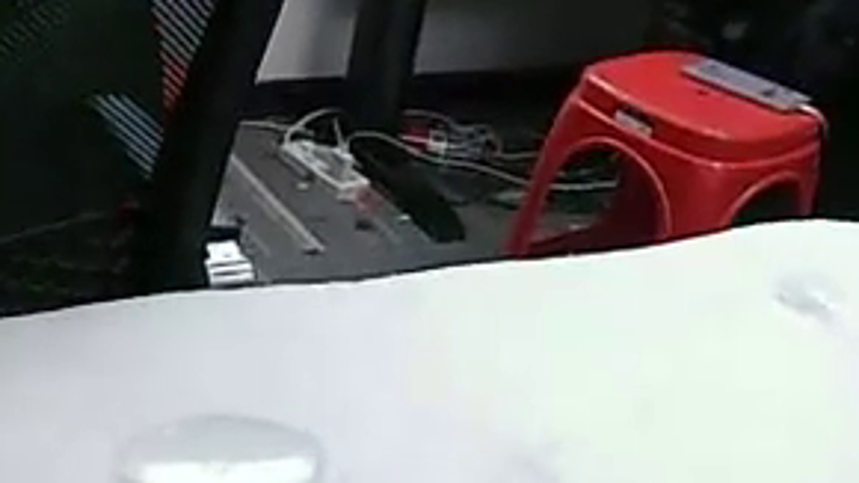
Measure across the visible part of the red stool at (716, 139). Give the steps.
Physical span ≈ 37.9 cm
Opposite edges: (537, 165), (822, 124)
Span in the image = √((822 − 537)² + (165 − 124)²) = 288 px
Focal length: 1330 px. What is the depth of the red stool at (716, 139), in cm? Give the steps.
Distance = focal length × physical span / span in the image = 1330 × 37.9 / 288 = 175.0 cm
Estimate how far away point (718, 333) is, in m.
0.655
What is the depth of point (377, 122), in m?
2.433
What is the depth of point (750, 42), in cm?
206.7
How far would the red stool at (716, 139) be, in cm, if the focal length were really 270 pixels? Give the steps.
Distance = focal length × physical span / span in the image = 270 × 37.9 / 288 = 35.5 cm
